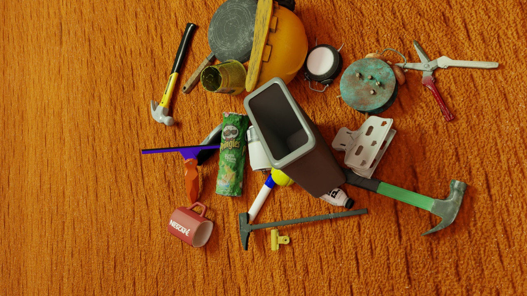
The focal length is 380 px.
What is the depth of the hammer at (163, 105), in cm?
117.4
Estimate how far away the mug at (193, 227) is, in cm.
106.0
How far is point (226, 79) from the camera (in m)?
0.97
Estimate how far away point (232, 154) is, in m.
0.97
